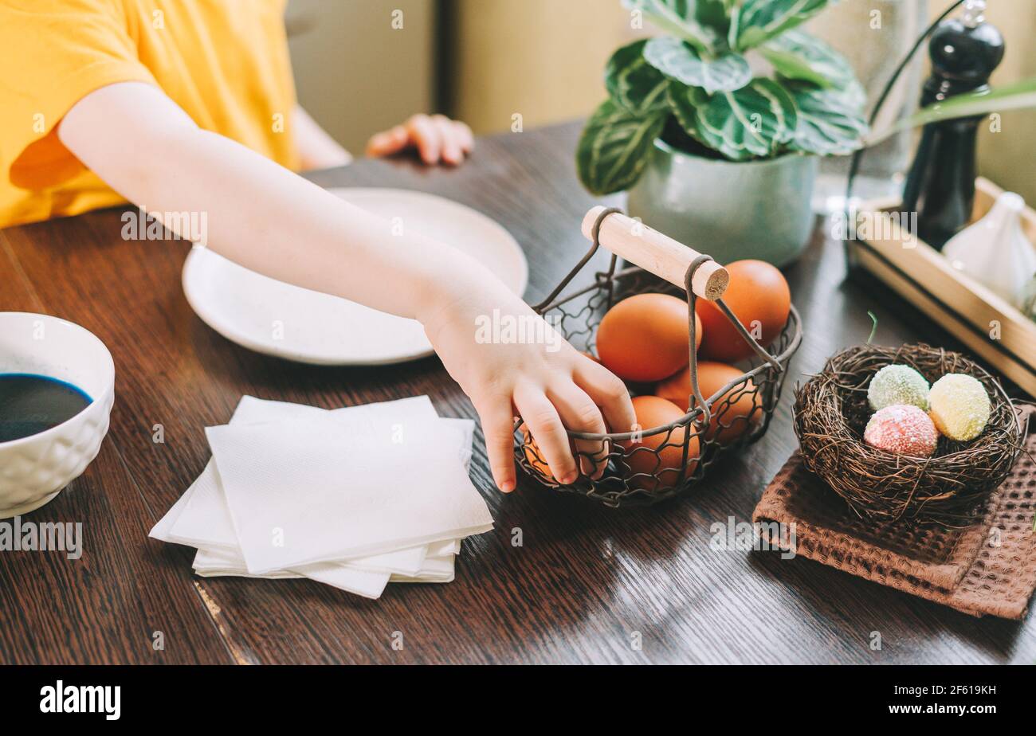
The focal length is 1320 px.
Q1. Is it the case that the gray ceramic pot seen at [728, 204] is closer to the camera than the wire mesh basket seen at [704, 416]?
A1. Nope.

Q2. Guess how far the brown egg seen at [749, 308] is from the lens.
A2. 27.6 inches.

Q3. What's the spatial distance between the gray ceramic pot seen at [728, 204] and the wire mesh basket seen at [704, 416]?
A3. 7.9 inches.

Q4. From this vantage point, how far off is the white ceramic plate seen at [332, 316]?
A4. 31.5 inches.

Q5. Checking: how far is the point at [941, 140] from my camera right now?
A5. 31.8 inches.

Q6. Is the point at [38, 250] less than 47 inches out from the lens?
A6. Yep.

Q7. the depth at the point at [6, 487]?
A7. 24.3 inches.

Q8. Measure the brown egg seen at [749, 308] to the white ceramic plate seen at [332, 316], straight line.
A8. 10.1 inches.

